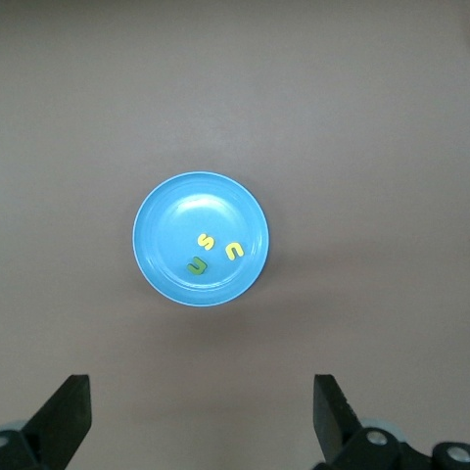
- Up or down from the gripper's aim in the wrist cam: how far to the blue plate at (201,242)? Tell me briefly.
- Approximately 2.2 cm up.
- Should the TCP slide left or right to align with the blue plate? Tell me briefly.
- Left!
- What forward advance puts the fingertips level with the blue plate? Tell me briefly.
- About 40.6 cm, forward only.
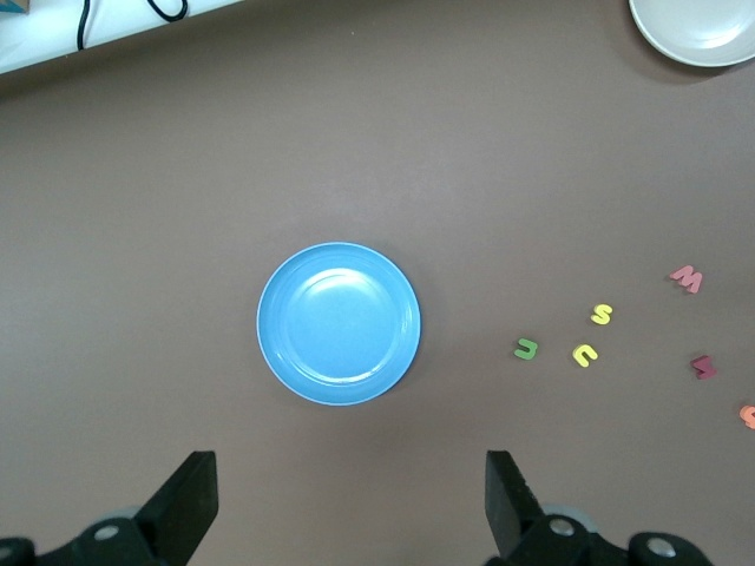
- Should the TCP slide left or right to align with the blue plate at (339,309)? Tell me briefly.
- Left!
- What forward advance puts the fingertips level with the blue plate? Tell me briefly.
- About 40.5 cm, forward only.
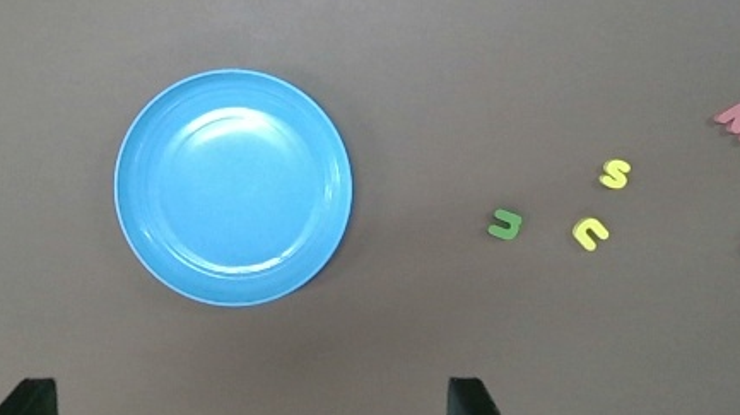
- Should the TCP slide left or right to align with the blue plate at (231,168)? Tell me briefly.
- Left!
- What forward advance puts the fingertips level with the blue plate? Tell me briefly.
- About 40.5 cm, forward only.
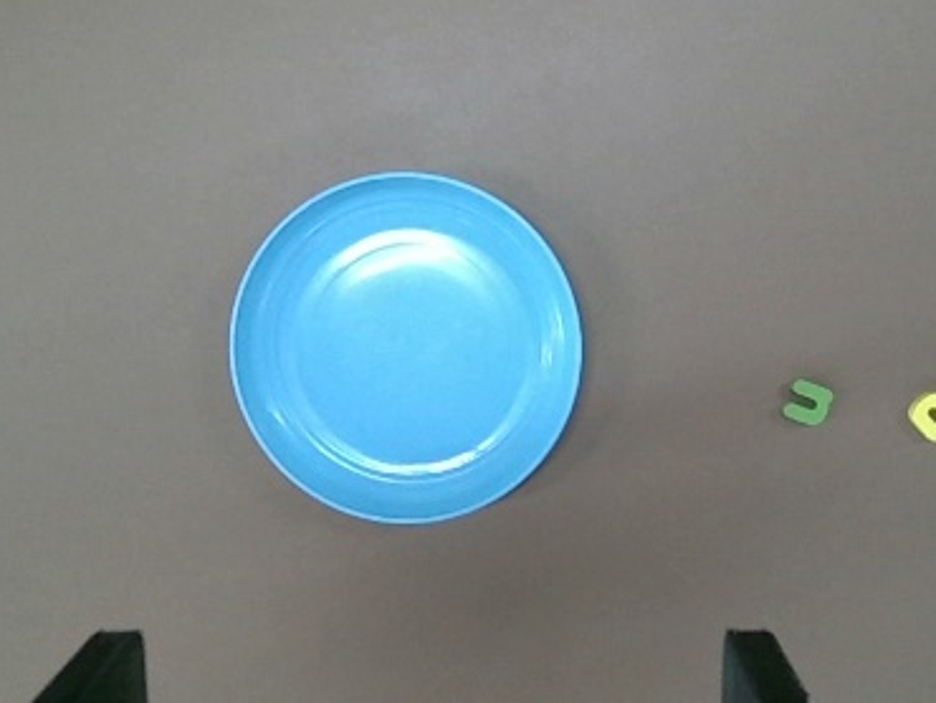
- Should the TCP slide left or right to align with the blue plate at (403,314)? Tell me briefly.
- Left!
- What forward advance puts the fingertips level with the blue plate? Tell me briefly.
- About 40.5 cm, forward only.
